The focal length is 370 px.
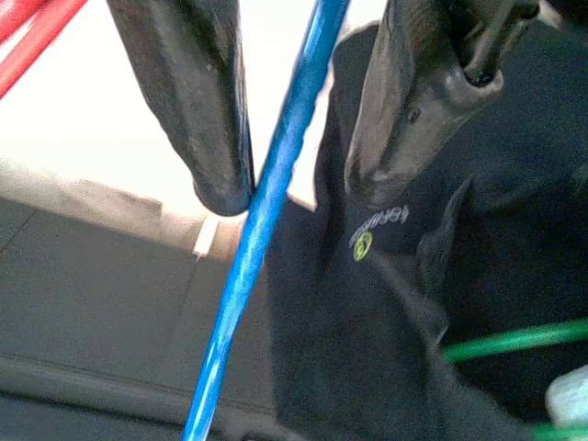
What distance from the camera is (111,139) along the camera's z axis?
81.1 centimetres

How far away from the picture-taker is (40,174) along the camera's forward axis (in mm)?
880

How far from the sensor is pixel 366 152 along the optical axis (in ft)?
0.282

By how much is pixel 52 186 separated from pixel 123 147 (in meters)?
0.237

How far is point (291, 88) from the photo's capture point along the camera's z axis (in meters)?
0.081

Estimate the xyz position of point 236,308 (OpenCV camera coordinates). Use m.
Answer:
(-0.016, 0.023, 0.104)

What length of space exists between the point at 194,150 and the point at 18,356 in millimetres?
618

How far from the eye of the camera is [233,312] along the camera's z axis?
105 mm

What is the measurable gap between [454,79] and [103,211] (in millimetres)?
1014

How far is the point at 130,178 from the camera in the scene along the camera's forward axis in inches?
34.25

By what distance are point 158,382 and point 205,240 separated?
43.1 centimetres

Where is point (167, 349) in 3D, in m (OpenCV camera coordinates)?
(-0.204, 0.199, 0.593)

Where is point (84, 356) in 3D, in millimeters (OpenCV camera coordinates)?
(-313, 194, 545)

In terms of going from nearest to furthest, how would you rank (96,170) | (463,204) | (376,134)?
(376,134) → (463,204) → (96,170)

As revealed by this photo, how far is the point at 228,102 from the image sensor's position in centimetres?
6.2

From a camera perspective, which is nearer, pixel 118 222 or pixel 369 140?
pixel 369 140

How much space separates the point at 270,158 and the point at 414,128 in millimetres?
34

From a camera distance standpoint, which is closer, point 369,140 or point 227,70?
point 227,70

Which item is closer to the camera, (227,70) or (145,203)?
(227,70)

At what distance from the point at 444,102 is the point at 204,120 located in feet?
0.132

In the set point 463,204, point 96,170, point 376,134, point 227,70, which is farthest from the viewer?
point 96,170

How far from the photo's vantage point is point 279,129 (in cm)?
8.2

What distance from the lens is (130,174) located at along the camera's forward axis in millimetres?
863
